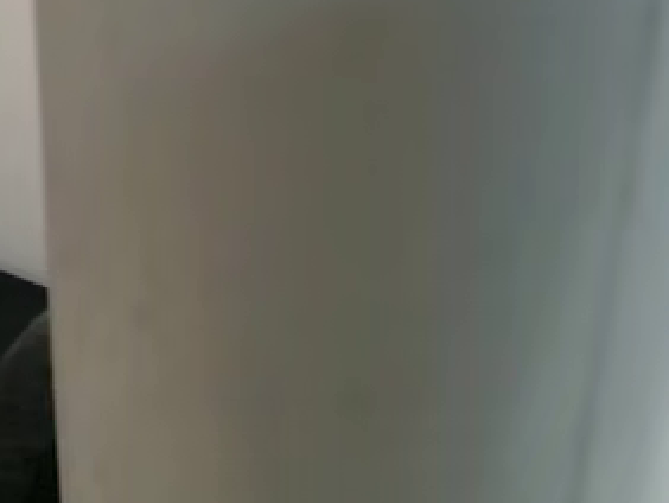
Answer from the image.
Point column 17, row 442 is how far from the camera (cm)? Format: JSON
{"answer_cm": 7}
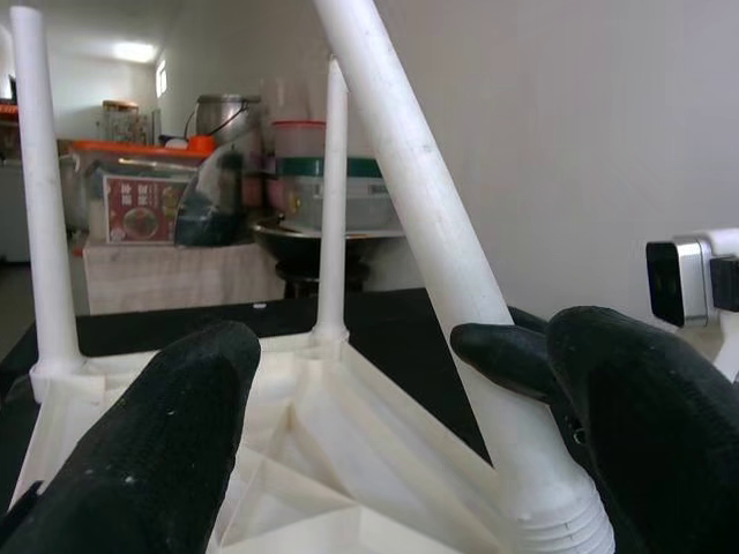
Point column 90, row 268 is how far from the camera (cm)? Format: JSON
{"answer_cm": 127}
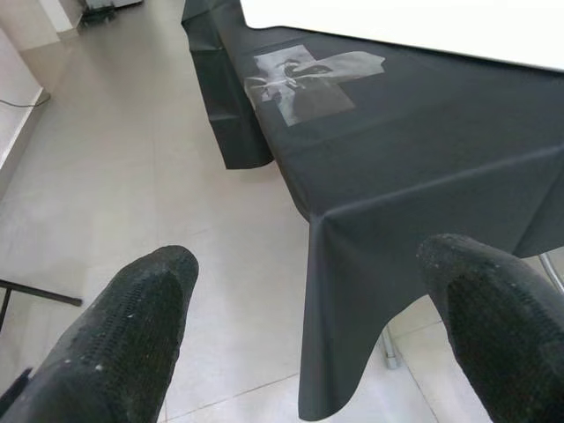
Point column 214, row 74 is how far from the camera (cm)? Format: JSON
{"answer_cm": 97}
